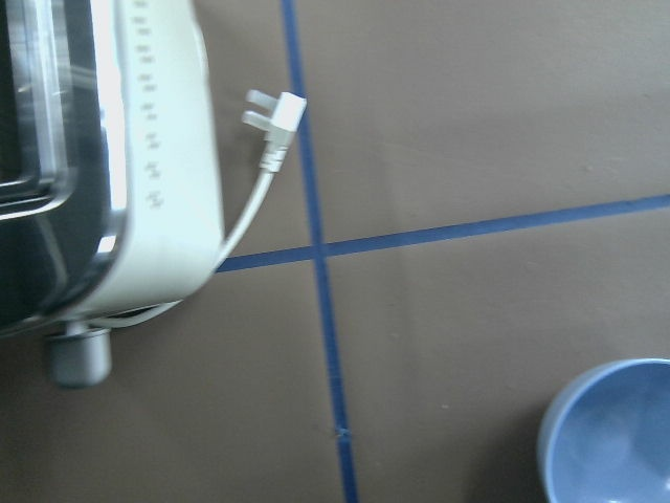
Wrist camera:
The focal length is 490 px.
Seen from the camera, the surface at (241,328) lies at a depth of 36 centimetres.
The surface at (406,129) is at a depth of 37 centimetres.
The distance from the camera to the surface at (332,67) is 37 centimetres.
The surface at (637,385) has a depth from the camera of 35 centimetres.
